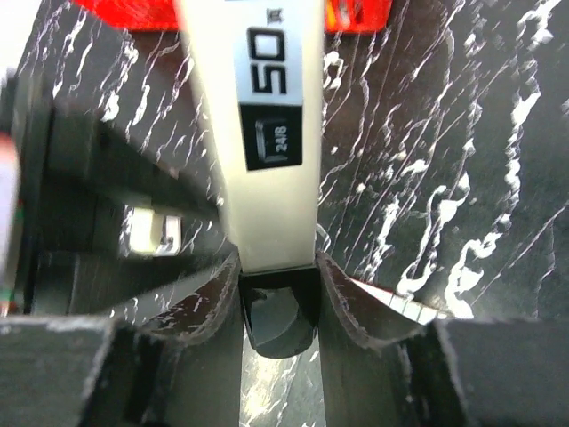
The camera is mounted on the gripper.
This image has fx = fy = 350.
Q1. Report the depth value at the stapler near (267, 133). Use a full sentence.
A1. The estimated depth of the stapler near (267, 133) from the camera is 8.6 centimetres.

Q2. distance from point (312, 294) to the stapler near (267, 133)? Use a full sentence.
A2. The stapler near (267, 133) lies at a distance from point (312, 294) of about 4.5 centimetres.

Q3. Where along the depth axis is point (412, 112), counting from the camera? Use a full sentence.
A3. From where the picture was taken, point (412, 112) is about 33.3 centimetres away.

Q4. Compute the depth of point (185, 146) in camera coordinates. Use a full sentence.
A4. Relative to the camera, point (185, 146) sits at a depth of 41.9 centimetres.

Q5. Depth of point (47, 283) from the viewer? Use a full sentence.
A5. From the viewpoint of this photo, point (47, 283) is 9.8 centimetres away.

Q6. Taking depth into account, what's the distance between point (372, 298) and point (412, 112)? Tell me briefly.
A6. Point (372, 298) and point (412, 112) sit about 29.1 centimetres from each other.

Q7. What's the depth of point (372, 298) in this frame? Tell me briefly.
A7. The depth at point (372, 298) is 8.8 centimetres.

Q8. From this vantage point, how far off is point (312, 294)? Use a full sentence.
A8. The estimated depth of point (312, 294) from the camera is 9.6 centimetres.

